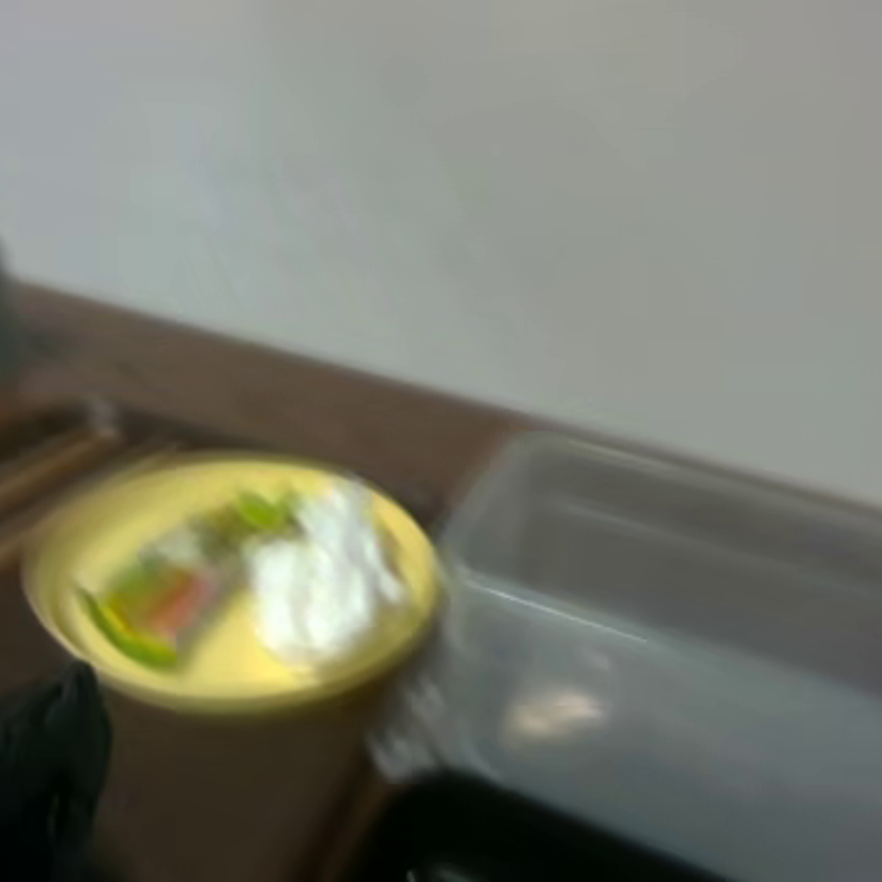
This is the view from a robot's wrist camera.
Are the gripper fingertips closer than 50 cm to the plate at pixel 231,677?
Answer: yes
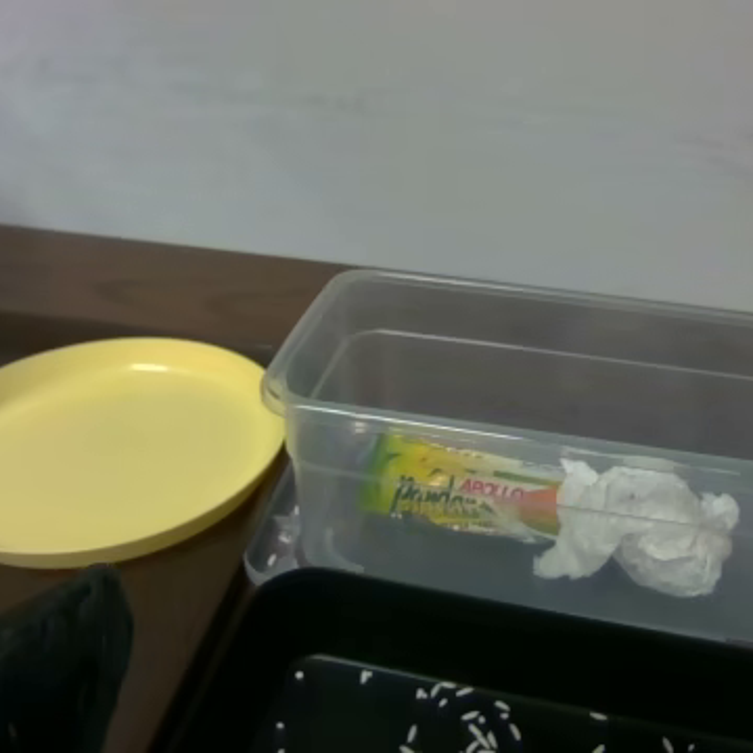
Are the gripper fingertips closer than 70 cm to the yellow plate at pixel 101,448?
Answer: yes
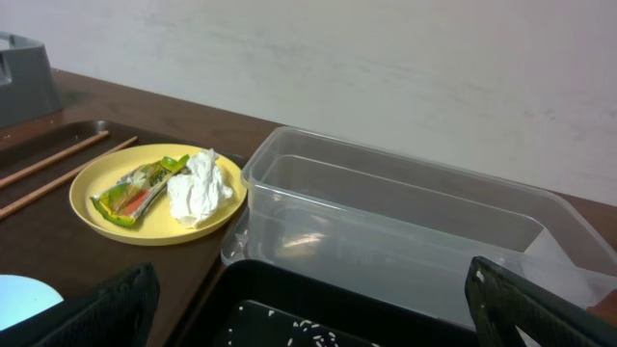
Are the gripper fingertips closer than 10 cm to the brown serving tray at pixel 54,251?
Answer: no
